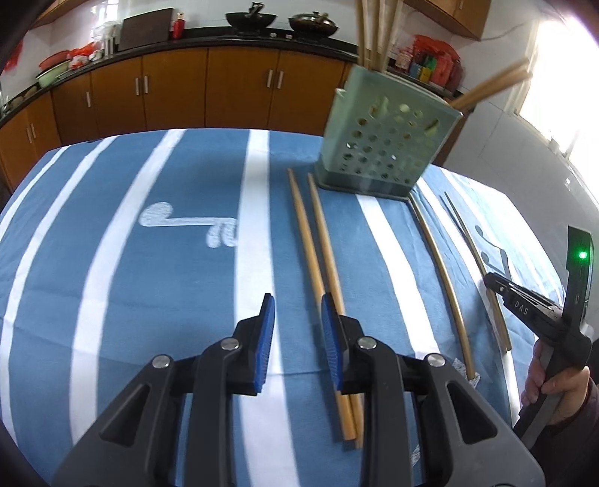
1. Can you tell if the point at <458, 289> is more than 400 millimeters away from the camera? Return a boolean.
false
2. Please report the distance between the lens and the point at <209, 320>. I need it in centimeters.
14.0 centimeters
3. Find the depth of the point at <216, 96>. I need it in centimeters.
101.8 centimeters
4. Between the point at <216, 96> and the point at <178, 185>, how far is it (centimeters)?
114.7 centimeters
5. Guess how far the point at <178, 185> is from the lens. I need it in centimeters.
21.5 centimeters
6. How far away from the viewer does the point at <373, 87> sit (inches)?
6.3 inches
